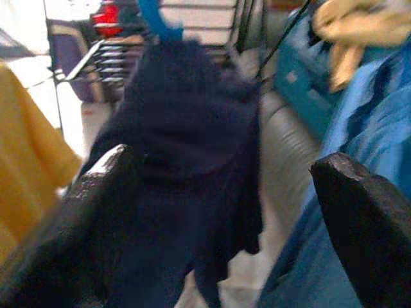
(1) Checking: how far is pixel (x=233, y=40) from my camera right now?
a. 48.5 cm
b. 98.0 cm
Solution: b.
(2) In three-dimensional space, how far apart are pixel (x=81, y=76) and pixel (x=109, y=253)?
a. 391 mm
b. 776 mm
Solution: b.
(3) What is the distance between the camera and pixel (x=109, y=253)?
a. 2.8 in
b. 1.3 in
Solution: a.
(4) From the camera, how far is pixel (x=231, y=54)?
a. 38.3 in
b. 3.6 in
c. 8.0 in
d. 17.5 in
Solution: a.
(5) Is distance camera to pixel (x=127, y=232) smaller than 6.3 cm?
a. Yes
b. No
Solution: b.
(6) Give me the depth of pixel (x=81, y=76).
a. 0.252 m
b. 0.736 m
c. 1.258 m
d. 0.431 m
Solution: b.
